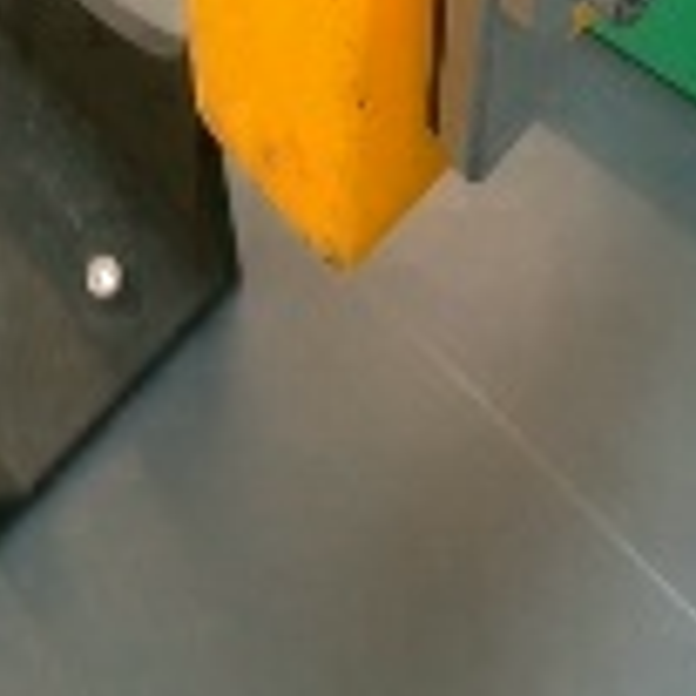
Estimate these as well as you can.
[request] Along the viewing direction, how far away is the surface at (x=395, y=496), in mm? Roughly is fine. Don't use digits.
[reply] two hundred seventy-nine millimetres
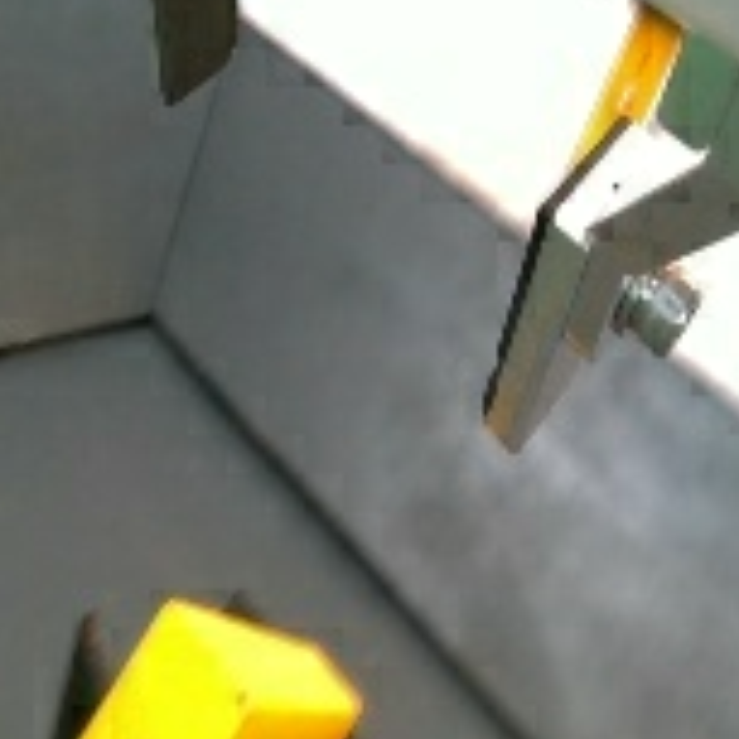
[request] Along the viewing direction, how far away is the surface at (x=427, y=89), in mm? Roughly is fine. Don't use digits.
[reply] six hundred fifty-five millimetres
